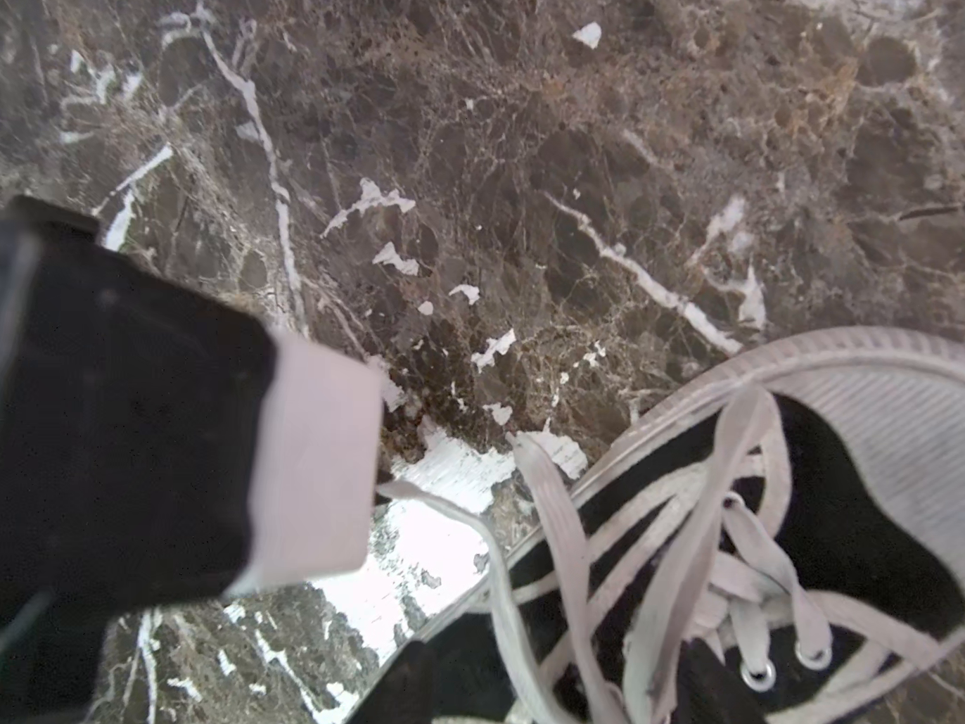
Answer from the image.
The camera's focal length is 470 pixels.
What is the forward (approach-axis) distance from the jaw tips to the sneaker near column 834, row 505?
0.039 meters

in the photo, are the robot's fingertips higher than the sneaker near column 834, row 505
No

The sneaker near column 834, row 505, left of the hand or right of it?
Right

